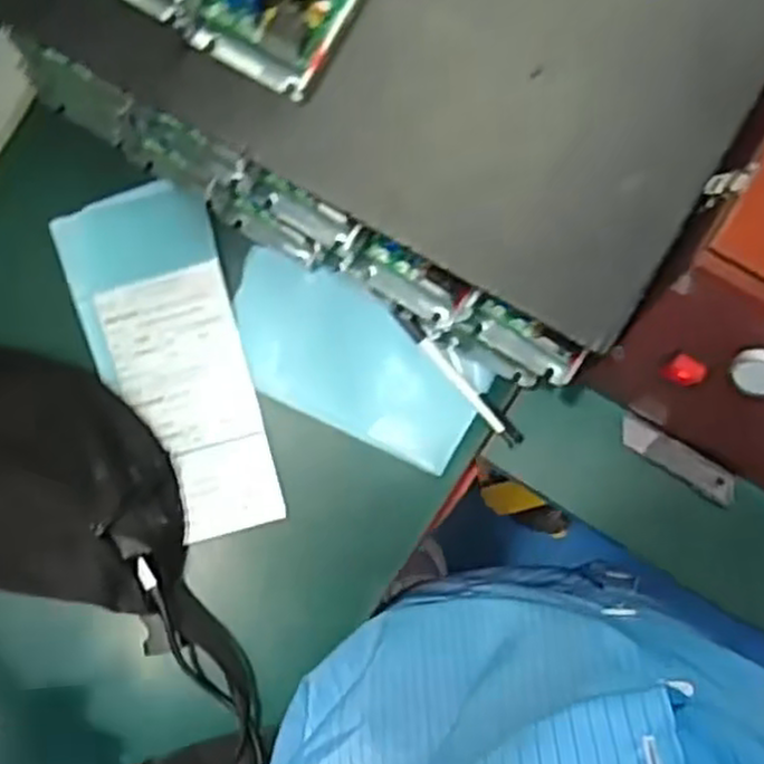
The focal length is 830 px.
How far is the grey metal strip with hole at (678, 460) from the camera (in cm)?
53.0
